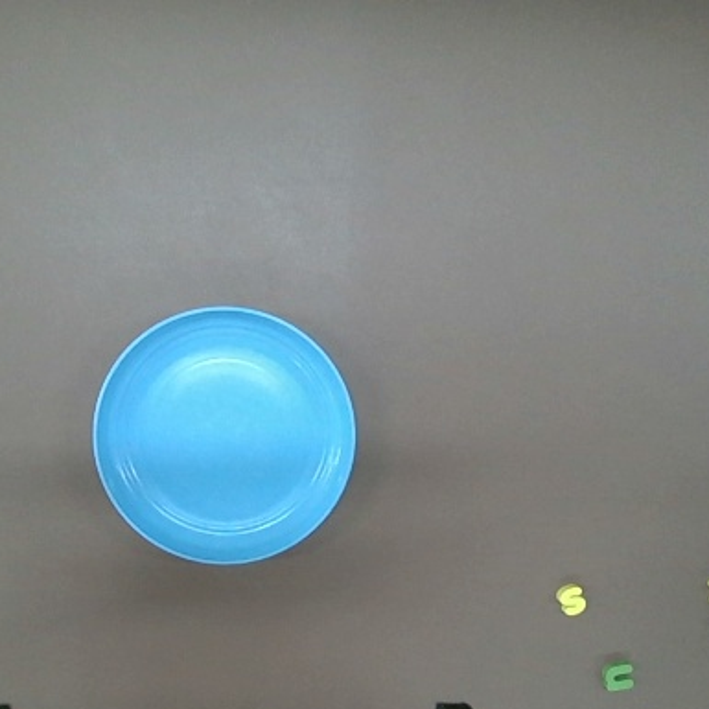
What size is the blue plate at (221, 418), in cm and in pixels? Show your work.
Real size ≈ 19.7 cm
Opposite edges: (94, 435), (354, 435)
Apparent size = 354 − 94 = 260 px
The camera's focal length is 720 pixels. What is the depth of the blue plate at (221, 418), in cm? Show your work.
Distance = focal length × real size / apparent size = 720 × 19.7 / 260 = 54.6 cm
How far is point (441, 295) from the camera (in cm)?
55.3
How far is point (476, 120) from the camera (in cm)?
53.0
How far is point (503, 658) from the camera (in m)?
0.610
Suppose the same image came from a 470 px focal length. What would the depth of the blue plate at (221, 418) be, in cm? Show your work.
Distance = focal length × real size / apparent size = 470 × 19.7 / 260 = 35.6 cm
